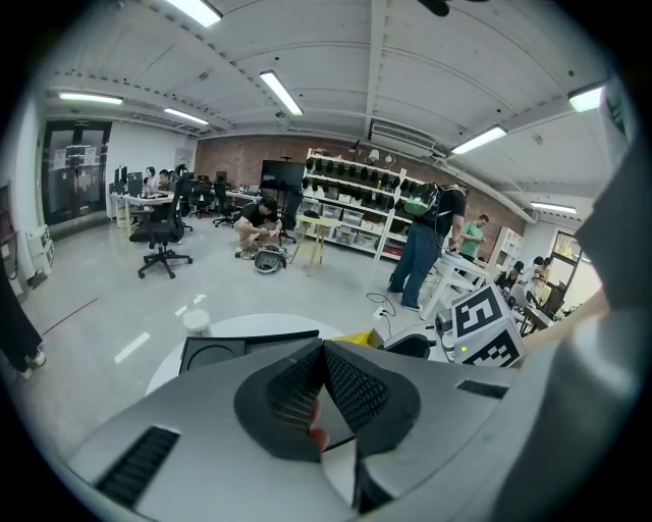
Please tell me the depth of the spot at 328,313 as seen from the camera. -> 4.8 feet
Where along the depth axis is the spot at 292,186, counting from the camera? -> 11.3 feet
How distant is the spot at 303,302 from the spot at 345,237? -> 7.1 feet
distance camera the spot at 406,149 -> 8.9 feet
Estimate the distance between the camera and the spot at 303,302. -> 5.1 feet
How far off is the spot at 345,237 from whoever took this picture? -> 11.0 feet
Distance of the spot at 369,126 from the lens? -> 8.1 feet
